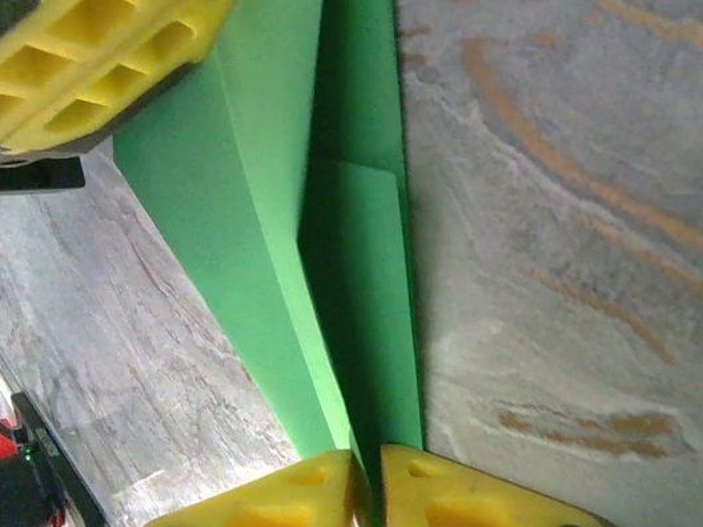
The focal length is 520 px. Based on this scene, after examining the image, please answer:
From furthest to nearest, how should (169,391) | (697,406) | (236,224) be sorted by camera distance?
(169,391)
(236,224)
(697,406)

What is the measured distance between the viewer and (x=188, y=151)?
0.390 ft

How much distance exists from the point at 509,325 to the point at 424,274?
15 mm

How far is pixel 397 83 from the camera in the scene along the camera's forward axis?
73mm

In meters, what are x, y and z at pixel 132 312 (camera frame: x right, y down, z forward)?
(-0.077, 0.017, 0.184)

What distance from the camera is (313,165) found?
8.8 cm

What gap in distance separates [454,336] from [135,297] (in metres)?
0.136

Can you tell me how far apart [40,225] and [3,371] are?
0.375m

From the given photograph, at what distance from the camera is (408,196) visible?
0.253 ft

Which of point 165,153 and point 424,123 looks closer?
point 424,123

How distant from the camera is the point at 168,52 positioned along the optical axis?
9.4cm

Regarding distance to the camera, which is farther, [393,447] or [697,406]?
[393,447]

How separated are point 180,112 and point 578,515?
0.352ft

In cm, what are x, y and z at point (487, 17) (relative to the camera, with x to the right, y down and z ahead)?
(1.6, -2.9, 6.2)

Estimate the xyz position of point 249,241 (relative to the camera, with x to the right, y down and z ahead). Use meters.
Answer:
(-0.021, -0.005, 0.109)

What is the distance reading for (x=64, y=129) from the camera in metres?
0.098

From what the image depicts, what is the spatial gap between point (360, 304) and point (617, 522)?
0.048 m

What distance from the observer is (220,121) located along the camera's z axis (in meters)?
0.106

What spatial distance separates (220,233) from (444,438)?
0.218ft

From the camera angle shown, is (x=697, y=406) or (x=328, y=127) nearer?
(x=697, y=406)

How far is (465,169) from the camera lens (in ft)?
0.226

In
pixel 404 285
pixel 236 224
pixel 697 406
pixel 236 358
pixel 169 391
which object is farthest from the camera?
pixel 169 391

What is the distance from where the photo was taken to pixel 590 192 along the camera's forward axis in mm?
57
